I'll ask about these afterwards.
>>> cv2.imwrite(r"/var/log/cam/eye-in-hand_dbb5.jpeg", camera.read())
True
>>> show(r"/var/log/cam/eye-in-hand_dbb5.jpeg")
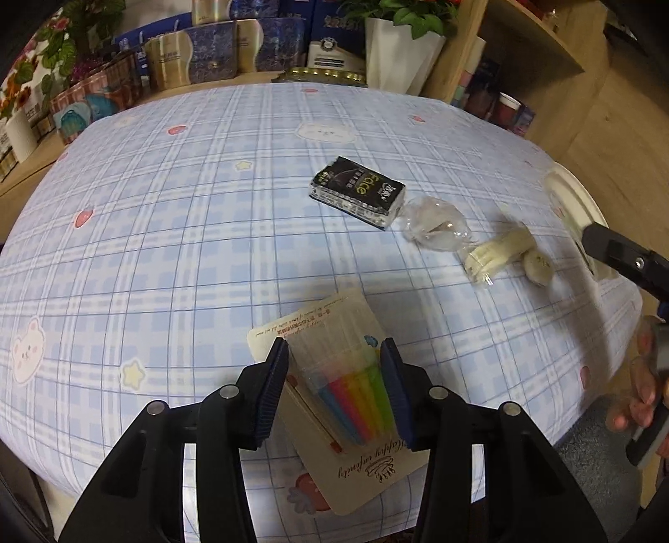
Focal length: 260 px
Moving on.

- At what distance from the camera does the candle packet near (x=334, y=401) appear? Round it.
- 5 inches
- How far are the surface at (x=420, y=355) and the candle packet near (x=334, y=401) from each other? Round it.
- 2 inches
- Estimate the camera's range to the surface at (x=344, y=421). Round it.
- 5 inches
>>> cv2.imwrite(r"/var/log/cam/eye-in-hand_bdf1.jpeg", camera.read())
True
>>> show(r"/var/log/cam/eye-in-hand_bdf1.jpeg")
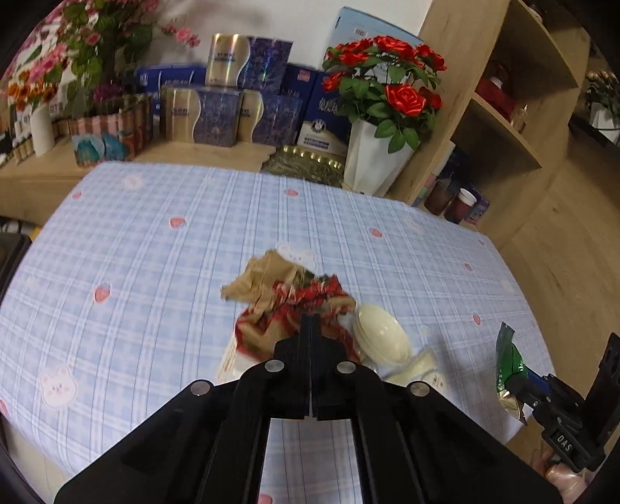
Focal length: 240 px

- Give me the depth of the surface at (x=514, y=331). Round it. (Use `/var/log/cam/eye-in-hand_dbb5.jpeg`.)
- 6 inches
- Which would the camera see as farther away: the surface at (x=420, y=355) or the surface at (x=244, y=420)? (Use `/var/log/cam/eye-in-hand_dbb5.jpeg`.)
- the surface at (x=420, y=355)
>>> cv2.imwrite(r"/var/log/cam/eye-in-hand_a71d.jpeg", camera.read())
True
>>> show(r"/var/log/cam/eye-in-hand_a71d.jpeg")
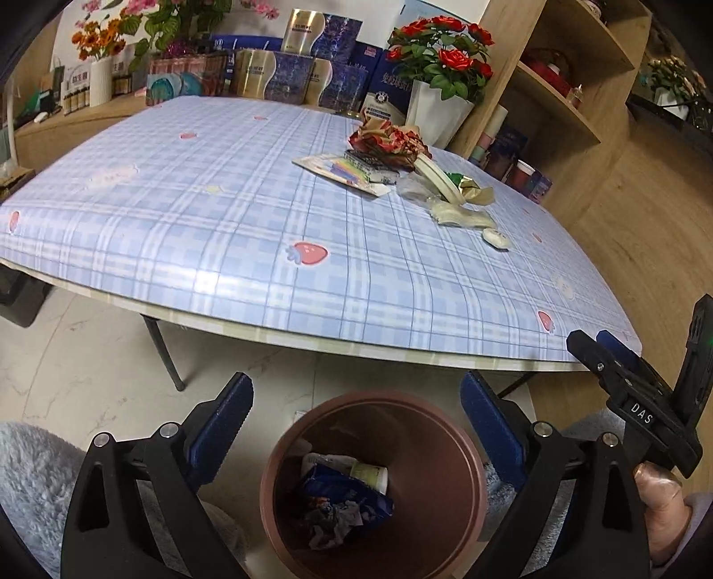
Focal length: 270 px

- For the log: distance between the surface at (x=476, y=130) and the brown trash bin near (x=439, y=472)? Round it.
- 30 inches
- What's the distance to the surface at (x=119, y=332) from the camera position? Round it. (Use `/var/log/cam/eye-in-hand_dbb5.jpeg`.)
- 5 inches
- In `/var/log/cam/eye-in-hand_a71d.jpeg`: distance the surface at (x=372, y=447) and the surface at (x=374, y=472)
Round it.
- 2 inches
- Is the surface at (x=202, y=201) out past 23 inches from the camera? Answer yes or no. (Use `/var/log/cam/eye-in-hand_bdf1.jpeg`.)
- no
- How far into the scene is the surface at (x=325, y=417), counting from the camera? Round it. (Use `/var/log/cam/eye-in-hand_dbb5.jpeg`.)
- 5 inches
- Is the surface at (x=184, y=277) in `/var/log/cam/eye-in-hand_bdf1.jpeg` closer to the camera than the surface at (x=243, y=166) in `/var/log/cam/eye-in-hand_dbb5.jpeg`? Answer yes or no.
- no
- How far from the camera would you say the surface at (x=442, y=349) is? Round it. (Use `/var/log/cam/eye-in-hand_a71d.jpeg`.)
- 8 inches
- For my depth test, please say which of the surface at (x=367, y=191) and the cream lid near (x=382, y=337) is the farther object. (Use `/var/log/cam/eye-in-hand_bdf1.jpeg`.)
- the surface at (x=367, y=191)
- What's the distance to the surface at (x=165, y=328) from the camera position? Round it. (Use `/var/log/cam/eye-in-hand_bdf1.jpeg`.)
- 9 inches
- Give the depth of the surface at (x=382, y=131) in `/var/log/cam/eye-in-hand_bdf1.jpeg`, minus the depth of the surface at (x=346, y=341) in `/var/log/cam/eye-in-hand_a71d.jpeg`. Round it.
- 8 inches
